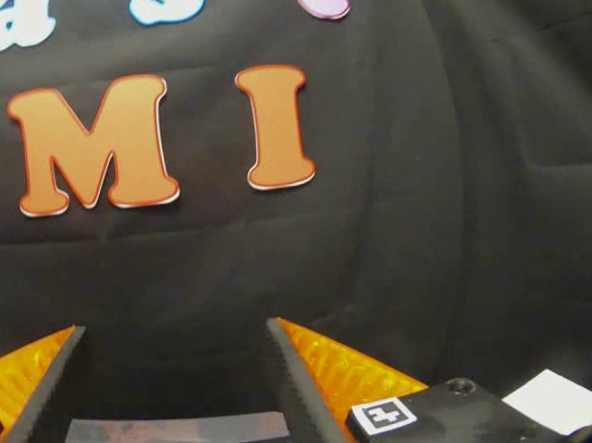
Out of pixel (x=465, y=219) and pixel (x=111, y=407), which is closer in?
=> pixel (x=111, y=407)
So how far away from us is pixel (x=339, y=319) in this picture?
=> roughly 96.5 centimetres
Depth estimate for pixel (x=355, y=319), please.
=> roughly 98.6 centimetres
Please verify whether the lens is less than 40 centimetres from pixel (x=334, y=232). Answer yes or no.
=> no
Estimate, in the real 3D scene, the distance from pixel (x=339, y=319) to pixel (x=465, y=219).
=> roughly 49.6 centimetres
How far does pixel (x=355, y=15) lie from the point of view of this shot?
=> roughly 85.5 centimetres
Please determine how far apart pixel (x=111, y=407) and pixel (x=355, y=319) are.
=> roughly 72.1 centimetres
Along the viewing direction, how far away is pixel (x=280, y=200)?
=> roughly 84.0 centimetres
